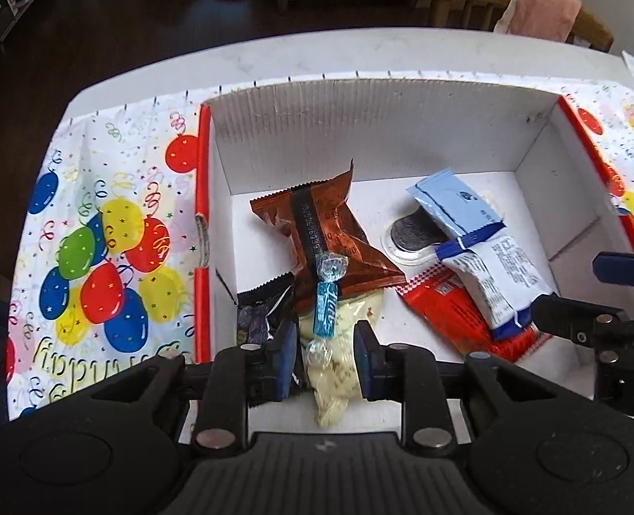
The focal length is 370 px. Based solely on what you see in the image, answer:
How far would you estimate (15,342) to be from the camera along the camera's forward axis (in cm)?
24.5

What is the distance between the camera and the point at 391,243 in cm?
29.2

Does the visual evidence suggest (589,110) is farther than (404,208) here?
Yes

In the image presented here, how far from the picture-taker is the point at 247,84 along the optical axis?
0.37 meters

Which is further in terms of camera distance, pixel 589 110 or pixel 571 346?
pixel 589 110

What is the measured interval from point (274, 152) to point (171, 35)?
186.8cm

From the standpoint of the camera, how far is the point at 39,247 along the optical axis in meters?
0.28

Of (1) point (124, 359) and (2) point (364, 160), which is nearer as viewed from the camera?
(1) point (124, 359)

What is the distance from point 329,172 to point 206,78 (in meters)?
0.21

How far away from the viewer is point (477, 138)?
280mm

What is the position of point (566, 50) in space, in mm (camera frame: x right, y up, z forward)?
(423, 348, 446)

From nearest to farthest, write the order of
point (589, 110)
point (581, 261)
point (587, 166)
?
point (587, 166)
point (581, 261)
point (589, 110)

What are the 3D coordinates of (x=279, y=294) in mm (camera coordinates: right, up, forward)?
(-24, -24, 232)

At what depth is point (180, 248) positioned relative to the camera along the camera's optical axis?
0.943ft

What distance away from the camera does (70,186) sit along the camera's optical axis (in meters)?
0.31

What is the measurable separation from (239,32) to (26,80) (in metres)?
1.37

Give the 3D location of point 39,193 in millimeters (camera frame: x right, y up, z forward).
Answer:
(-297, 64, 309)

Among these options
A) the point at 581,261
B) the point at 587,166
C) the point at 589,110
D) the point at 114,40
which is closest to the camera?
the point at 587,166

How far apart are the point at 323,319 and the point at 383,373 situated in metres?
0.11

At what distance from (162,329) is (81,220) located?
0.14 m

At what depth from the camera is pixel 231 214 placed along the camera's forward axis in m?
0.29

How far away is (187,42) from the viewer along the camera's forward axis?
5.108 ft

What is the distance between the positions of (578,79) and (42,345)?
726mm
